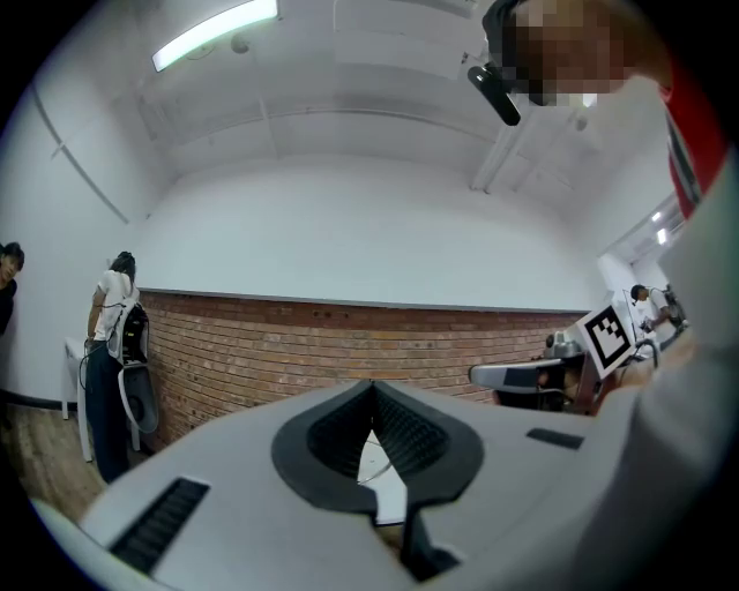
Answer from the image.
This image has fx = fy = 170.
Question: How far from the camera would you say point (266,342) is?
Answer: Somewhere near 1009 mm.

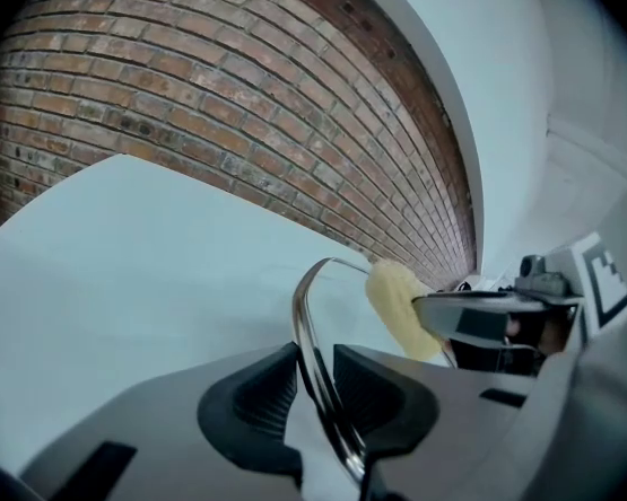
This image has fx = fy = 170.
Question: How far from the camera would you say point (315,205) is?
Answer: Somewhere near 619 mm.

